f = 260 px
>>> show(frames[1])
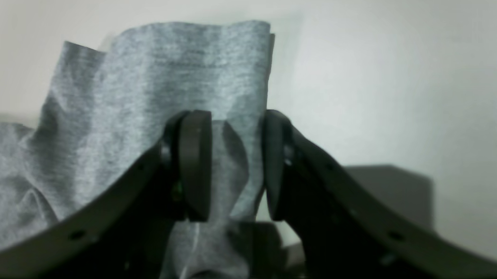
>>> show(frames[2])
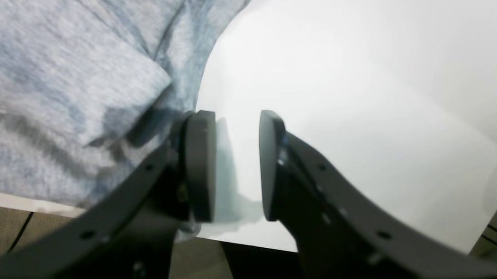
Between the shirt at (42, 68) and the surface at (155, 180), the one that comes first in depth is the surface at (155, 180).
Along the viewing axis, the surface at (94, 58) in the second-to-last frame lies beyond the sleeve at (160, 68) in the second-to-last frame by 2.8cm.
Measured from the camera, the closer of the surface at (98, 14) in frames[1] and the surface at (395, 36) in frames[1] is the surface at (395, 36) in frames[1].
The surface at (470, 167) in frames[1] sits 10.6cm from the camera.
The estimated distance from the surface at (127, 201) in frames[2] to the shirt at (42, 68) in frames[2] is 11.5cm.
